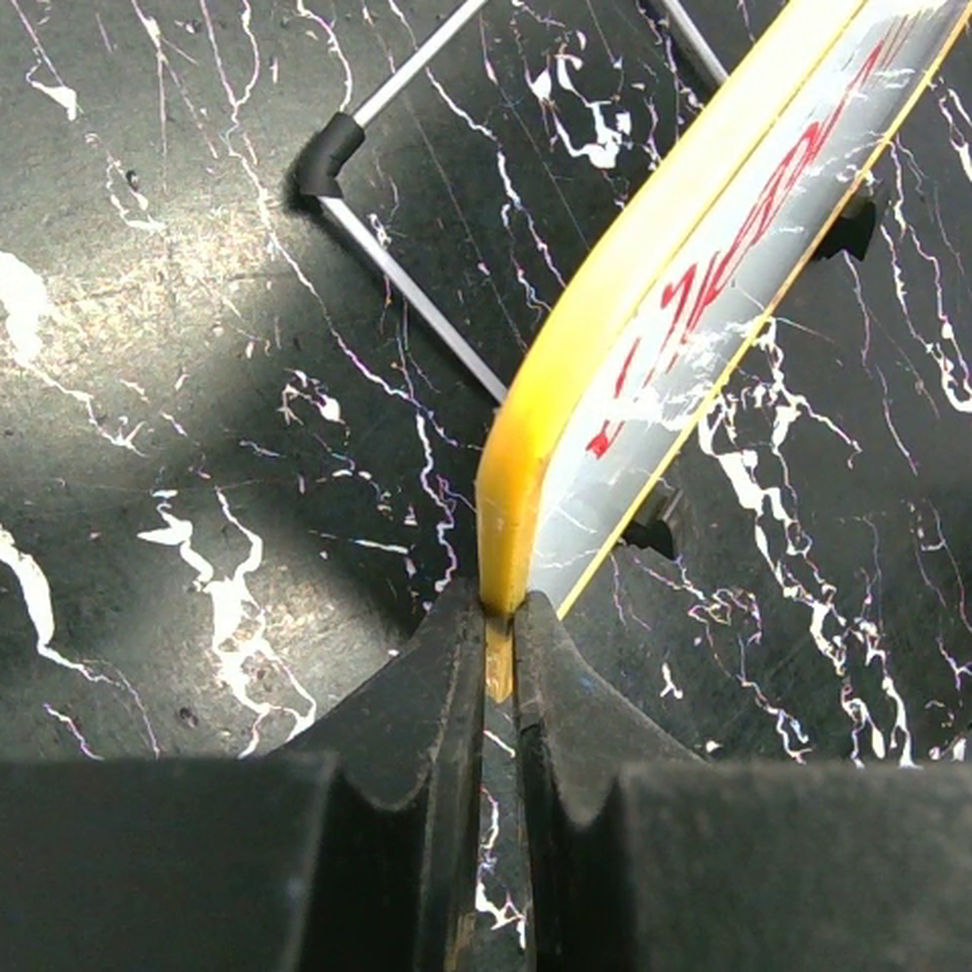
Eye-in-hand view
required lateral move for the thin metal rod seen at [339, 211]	left
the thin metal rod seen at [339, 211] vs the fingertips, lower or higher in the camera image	higher
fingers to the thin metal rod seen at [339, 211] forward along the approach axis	6 inches
